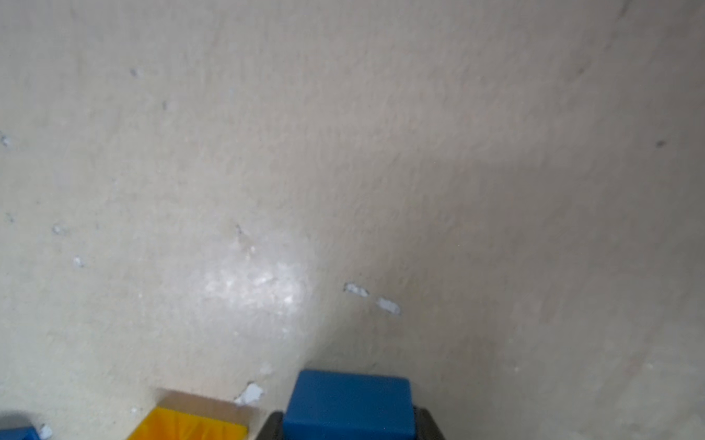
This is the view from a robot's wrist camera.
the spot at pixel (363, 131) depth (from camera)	3in.
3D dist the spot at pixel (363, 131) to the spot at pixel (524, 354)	3in.
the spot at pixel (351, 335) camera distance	4in.
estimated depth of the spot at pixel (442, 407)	4in.
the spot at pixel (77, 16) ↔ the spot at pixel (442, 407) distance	5in.
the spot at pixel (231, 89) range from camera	4in.
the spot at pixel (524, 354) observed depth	4in.
